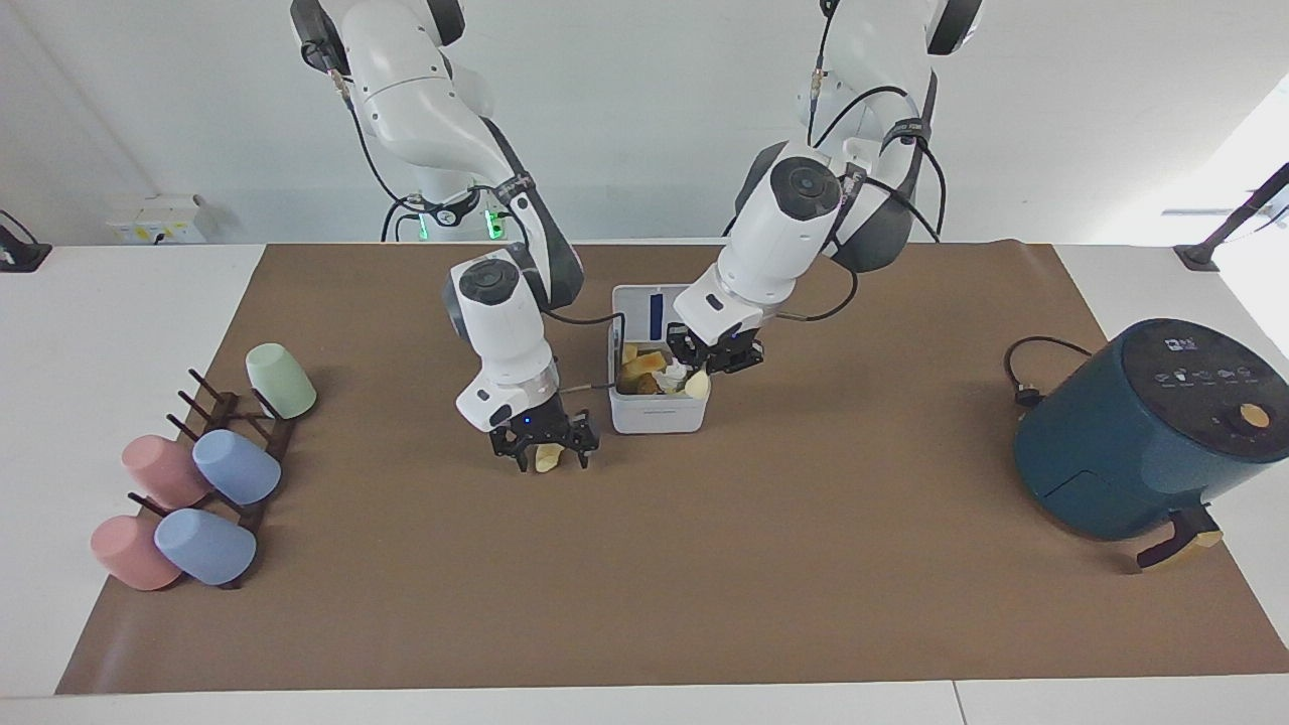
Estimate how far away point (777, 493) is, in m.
0.937
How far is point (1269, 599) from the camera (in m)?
0.867
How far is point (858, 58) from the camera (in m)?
0.706
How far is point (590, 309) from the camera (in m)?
1.144
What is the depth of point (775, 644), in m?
0.809
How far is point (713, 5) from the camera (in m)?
1.483
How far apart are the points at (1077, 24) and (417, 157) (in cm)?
169.7
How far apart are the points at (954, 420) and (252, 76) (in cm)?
180.4
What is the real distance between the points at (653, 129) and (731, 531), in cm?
125.7
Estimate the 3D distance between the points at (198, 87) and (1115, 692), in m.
2.238
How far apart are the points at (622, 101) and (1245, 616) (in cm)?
161.2
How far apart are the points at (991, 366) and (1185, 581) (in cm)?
40.0
